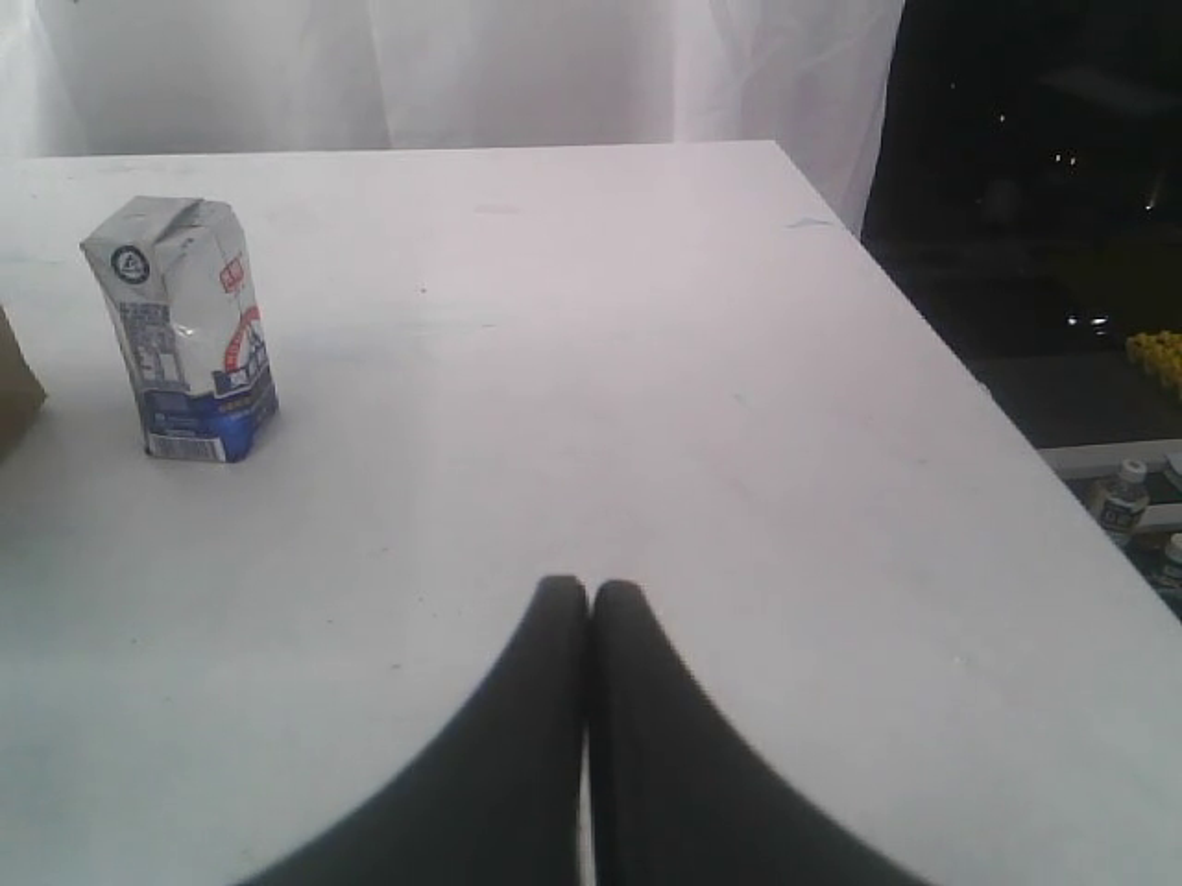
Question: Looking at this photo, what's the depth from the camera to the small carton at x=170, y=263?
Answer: 343 mm

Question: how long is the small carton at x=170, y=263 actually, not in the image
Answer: 112 mm

